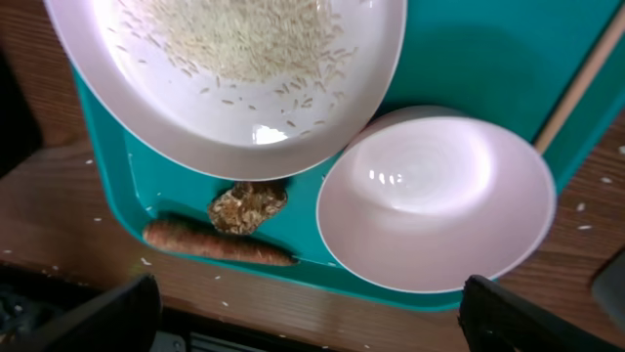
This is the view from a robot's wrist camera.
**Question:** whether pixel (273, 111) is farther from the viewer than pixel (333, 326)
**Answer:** No.

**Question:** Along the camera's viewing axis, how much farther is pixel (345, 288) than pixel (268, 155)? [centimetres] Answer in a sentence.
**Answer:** The depth of pixel (345, 288) exceeds that of pixel (268, 155) by 5.3 cm.

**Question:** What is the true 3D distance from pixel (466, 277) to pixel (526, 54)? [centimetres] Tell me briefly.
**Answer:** Going straight from pixel (466, 277) to pixel (526, 54) covers 13.3 cm.

